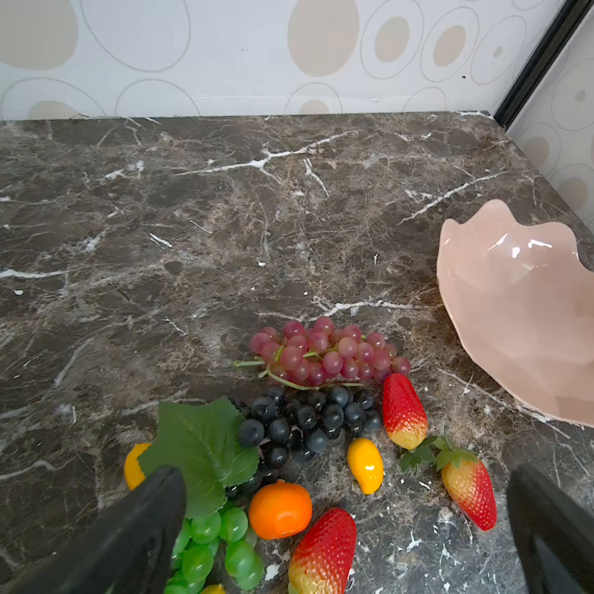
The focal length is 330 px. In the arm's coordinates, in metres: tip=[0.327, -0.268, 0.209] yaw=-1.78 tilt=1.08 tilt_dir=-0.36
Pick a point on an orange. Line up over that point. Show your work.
Orange: pixel (280, 508)
Spot straight below the gripper: (277, 516)
Error right in the picture ~ 0.001 m
Error up in the picture ~ 0.004 m
Picture right, in the arm's axes = (cos(yaw), sin(yaw)) = (cos(-1.78), sin(-1.78)) = (-0.208, -0.978)
Picture up, in the arm's axes = (-sin(yaw), cos(yaw)) = (0.978, -0.208)
Move = error right * picture right + error up * picture up = 0.001 * (-0.208, -0.978) + 0.004 * (0.978, -0.208) = (0.004, -0.002) m
New position = tip + move = (0.327, -0.268) + (0.004, -0.002) = (0.331, -0.270) m
Length of the move = sqrt(0.004**2 + (-0.002)**2) = 0.004 m
Already lined up (within 0.02 m)? 0.004 < 0.02, so yes
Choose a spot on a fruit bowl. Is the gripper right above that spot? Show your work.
Fruit bowl: pixel (537, 314)
Spot straight below the gripper: (277, 516)
Error right in the picture ~ 0.302 m
Error up in the picture ~ 0.201 m
Picture right, in the arm's axes = (cos(yaw), sin(yaw)) = (cos(-1.78), sin(-1.78)) = (-0.208, -0.978)
Picture up, in the arm's axes = (-sin(yaw), cos(yaw)) = (0.978, -0.208)
Move = error right * picture right + error up * picture up = 0.302 * (-0.208, -0.978) + 0.201 * (0.978, -0.208) = (0.134, -0.337) m
New position = tip + move = (0.327, -0.268) + (0.134, -0.337) = (0.461, -0.605) m
Length of the move = sqrt(0.134**2 + (-0.337)**2) = 0.363 m
Lined up (within 0.02 m)? 0.363 >= 0.02, so no
